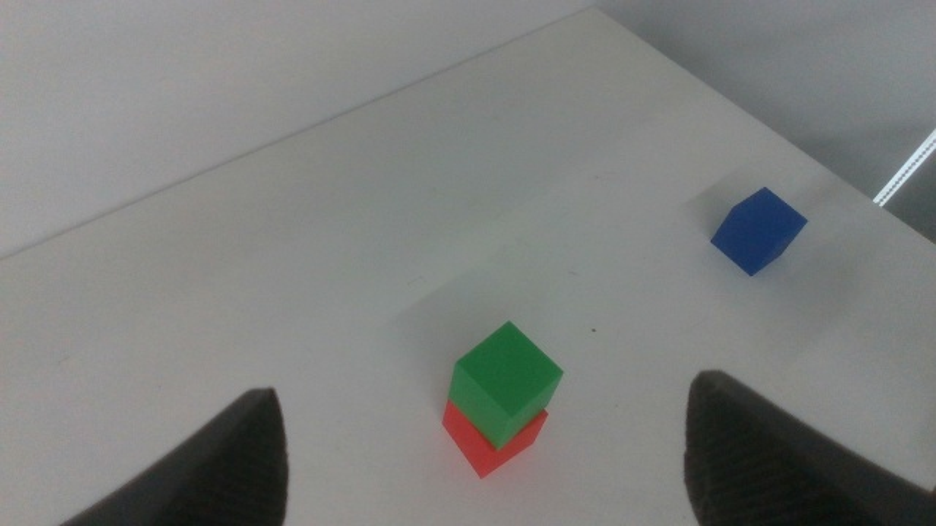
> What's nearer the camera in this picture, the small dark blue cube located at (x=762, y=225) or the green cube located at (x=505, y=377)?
The green cube.
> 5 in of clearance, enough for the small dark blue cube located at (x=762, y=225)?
Yep.
